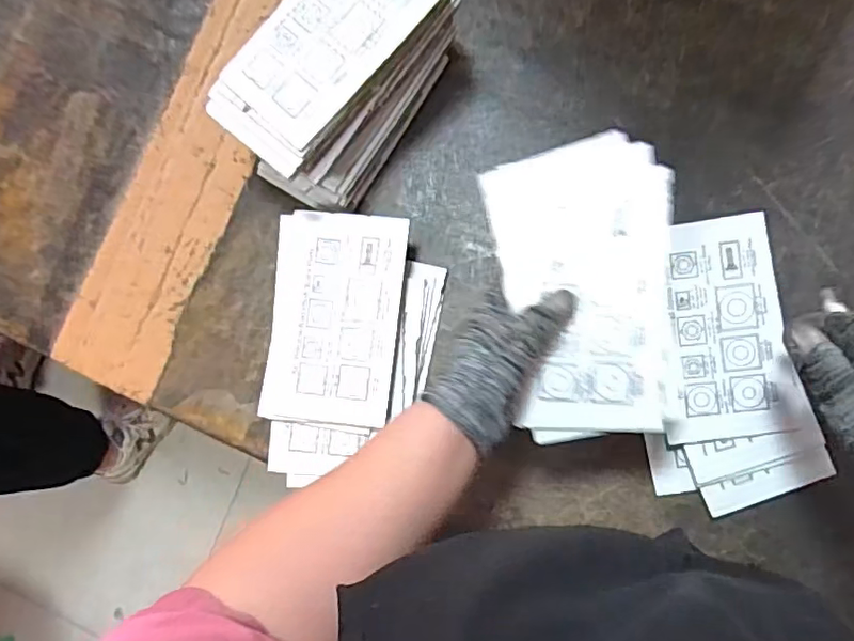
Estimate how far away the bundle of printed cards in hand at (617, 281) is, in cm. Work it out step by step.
Endpoints: (572, 142), (617, 432)
Physical span ≈ 19.0 cm
Span in the image = sqrt((617 - 572)^2 + (432 - 142)^2) = 293 px
Focal length ≈ 610 px
Distance = focal length * physical span / span in the image = 610 * 19.0 / 293 = 39.6 cm
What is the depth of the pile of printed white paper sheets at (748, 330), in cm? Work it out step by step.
Endpoints: (675, 225), (754, 506)
Physical span ≈ 21.9 cm
Span in the image = sqrt((754 - 675)^2 + (506 - 225)^2) = 292 px
Distance = focal length * physical span / span in the image = 610 * 21.9 / 292 = 45.8 cm
